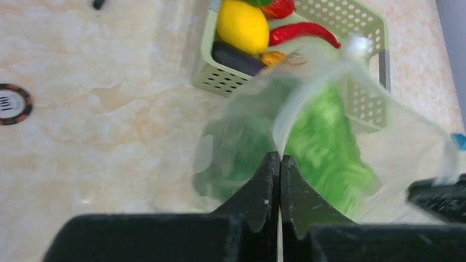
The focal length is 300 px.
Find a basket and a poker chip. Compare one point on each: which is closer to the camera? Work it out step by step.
Basket: pixel (329, 8), depth ≈ 49.8 cm
Poker chip: pixel (5, 101), depth ≈ 27.6 cm
Comparison: 27.6 < 49.8
Closer to the camera: poker chip
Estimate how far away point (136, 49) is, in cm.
35.6
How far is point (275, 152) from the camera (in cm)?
14.3
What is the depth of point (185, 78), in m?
0.381
